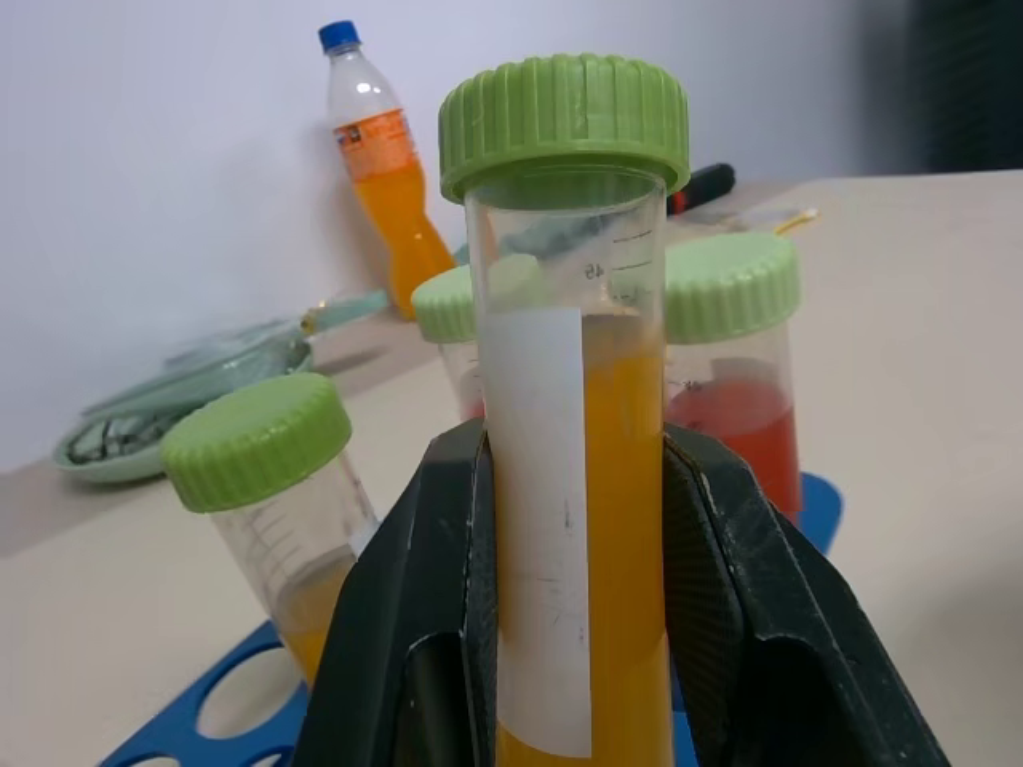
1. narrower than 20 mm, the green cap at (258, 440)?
no
